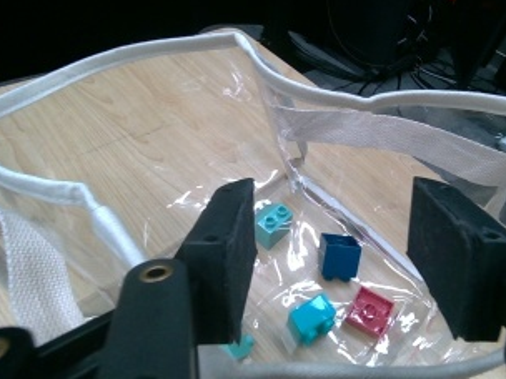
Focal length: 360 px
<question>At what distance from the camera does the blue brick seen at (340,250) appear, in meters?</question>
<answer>0.310 m</answer>
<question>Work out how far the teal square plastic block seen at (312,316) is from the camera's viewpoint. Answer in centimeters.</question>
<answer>27.7 cm</answer>
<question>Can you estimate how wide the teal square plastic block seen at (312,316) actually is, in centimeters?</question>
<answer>3.7 cm</answer>
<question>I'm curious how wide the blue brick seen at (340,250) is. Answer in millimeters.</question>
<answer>34 mm</answer>
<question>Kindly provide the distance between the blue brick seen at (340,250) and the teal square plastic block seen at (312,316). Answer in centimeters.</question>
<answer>6.1 cm</answer>
